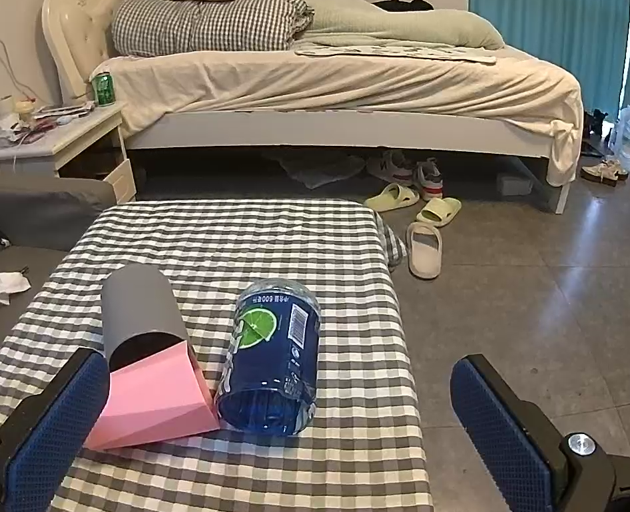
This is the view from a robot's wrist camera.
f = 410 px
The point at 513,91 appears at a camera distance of 1309 millimeters.
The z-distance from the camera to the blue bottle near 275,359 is 266 millimeters.
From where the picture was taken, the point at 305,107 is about 1409 millimeters away.
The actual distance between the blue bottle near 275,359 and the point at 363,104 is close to 1302 millimeters.
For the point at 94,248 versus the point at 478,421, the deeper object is the point at 94,248.
